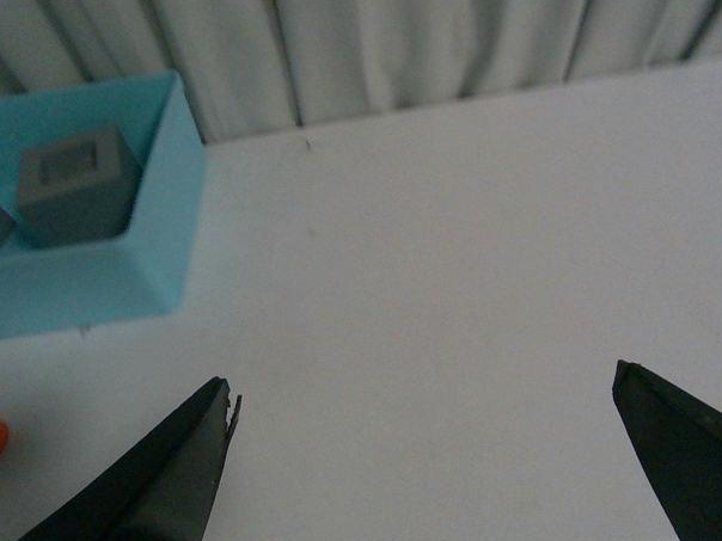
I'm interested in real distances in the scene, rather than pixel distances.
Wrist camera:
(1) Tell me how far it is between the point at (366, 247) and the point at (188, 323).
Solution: Roughly 0.170 m
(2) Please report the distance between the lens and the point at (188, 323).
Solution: Roughly 0.410 m
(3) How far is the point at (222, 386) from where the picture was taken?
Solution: Roughly 0.097 m
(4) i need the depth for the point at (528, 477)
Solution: Roughly 0.304 m
